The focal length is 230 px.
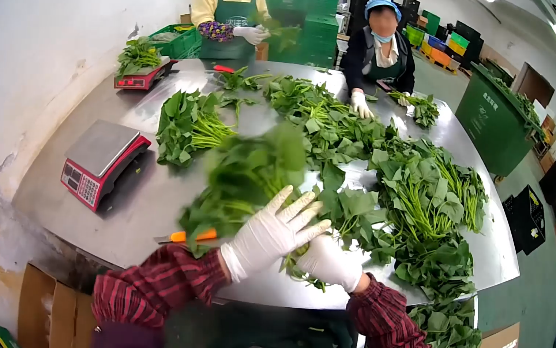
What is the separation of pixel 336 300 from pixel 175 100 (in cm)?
77.7

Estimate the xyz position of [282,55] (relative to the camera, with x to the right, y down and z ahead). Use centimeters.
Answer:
(7.2, -148.3, 253.2)

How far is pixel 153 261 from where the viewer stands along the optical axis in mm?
319

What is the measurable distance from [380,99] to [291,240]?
3.940ft

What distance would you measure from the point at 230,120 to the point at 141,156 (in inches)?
16.69

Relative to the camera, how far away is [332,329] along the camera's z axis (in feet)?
1.606

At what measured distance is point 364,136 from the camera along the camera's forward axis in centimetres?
80.9

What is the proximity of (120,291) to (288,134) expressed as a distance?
1.113 feet

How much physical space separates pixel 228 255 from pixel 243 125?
2.188 ft

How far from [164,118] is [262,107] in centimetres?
42.6

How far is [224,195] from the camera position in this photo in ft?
1.115

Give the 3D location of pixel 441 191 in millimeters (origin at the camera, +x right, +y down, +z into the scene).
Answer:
(561, 58, 621)

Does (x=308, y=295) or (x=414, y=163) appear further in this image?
(x=414, y=163)

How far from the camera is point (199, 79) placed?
116.3 centimetres

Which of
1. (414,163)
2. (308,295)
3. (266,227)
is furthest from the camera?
(414,163)

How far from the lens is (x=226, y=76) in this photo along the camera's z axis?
3.318ft

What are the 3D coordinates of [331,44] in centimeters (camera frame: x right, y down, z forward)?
(68.9, -162.5, 244.0)

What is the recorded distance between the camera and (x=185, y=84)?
1.143 m

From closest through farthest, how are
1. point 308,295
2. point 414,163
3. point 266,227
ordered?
1. point 266,227
2. point 308,295
3. point 414,163

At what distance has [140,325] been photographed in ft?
0.703

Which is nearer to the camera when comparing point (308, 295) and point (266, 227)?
point (266, 227)

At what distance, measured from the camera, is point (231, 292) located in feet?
1.662
